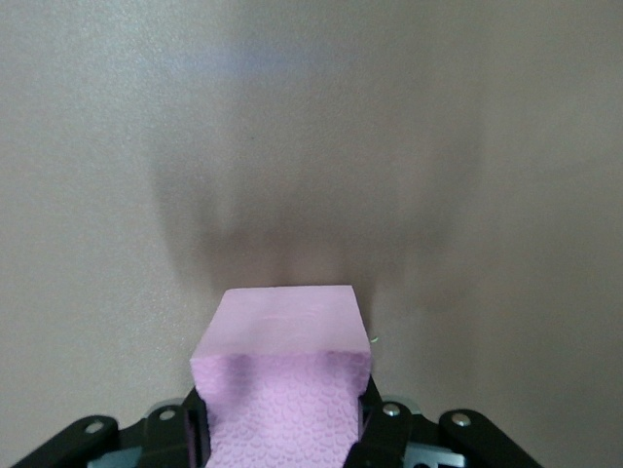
<question>How far into the scene is the pink block seen at (282, 376), counting from the camera?</question>
<answer>11.9 centimetres.</answer>
<question>Depth of point (84, 313) from the viewer?</question>
<answer>17.1 centimetres.</answer>
<question>What's the distance from my viewpoint to point (290, 117)?</question>
<answer>16.4 centimetres.</answer>
<question>How far away from the viewer does point (38, 174) sit?</question>
<answer>15.5 centimetres.</answer>
